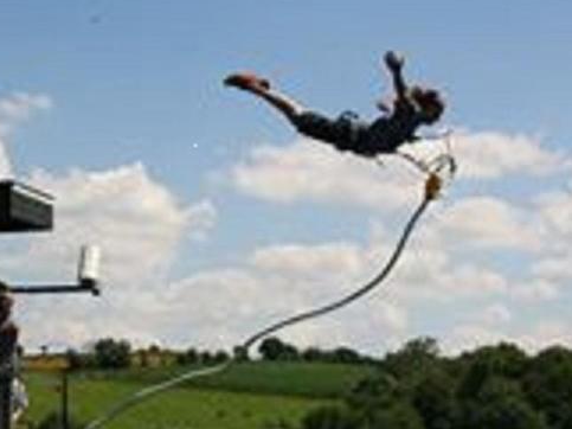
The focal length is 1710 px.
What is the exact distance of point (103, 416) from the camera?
9860mm

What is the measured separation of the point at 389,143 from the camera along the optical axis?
992 cm

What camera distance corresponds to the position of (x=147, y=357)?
1541 cm

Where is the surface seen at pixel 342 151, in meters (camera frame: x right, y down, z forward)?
(0.33, -0.36, 9.98)

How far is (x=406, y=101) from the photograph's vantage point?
984cm

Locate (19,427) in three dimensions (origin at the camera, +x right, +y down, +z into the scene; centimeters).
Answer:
(-282, 225, 1797)

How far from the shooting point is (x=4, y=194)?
51.2ft

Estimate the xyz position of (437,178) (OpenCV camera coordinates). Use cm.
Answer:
(87, -21, 999)

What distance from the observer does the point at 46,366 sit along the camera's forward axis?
17.0m

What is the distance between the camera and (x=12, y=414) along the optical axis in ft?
55.0

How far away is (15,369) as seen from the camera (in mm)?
17021

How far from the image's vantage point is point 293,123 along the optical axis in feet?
32.8
